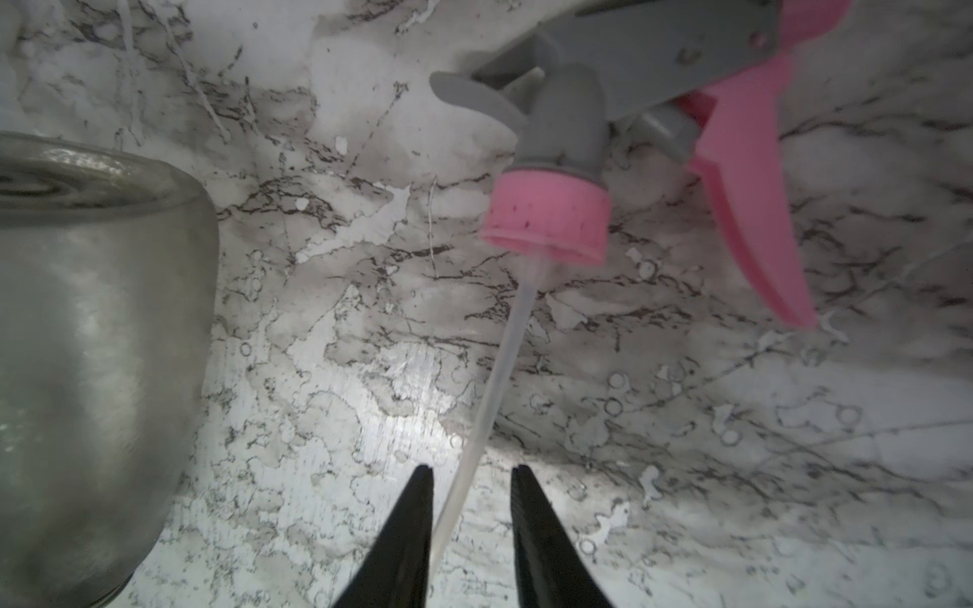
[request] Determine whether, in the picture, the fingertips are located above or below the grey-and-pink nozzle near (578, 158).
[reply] In the picture, the fingertips are below the grey-and-pink nozzle near (578, 158).
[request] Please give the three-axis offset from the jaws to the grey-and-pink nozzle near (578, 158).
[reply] Go 23 mm right, 79 mm up and 19 mm forward.
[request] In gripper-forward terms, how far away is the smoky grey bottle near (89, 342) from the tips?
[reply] That'd be 15 mm.
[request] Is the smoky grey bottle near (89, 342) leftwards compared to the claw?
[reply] Yes
